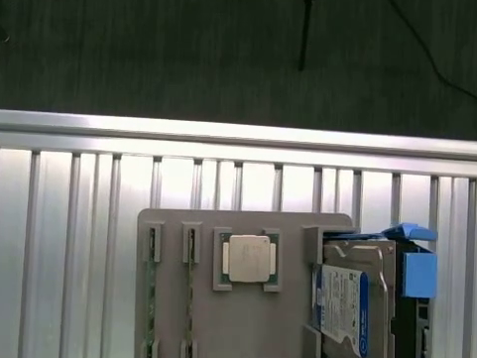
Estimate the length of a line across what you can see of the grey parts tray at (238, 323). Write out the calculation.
Physical size ≈ 16.6 cm
Edges: (136, 312), (310, 316)
Size in pixels = sqrt((310 - 136)^2 + (316 - 312)^2) = 174 px
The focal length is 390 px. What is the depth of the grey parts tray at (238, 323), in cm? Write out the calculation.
Depth = focal length * physical size / size in pixels = 390 * 16.6 / 174 = 37.2 cm
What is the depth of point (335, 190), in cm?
38.8
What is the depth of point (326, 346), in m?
0.327
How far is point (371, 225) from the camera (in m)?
0.387
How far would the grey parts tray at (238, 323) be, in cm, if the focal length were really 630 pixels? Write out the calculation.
Depth = focal length * physical size / size in pixels = 630 * 16.6 / 174 = 60.1 cm
